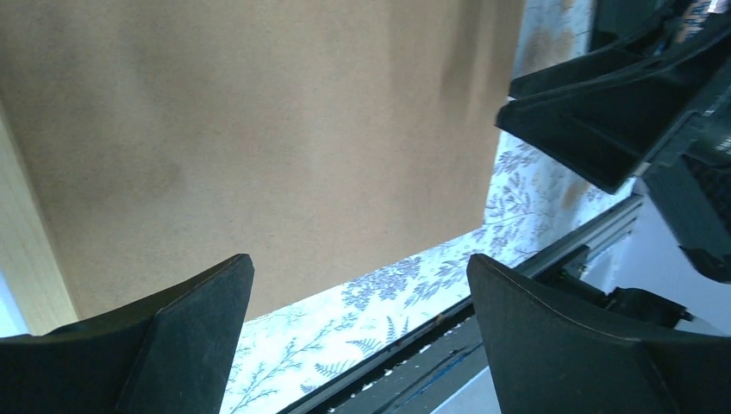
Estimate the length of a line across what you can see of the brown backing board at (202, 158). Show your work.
Actual size ≈ 30.2 cm
Edges: (24, 158), (492, 158)
Size in the image = 492 − 24 = 468 px
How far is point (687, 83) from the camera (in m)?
0.176
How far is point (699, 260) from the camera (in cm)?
37.5
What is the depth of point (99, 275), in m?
0.168
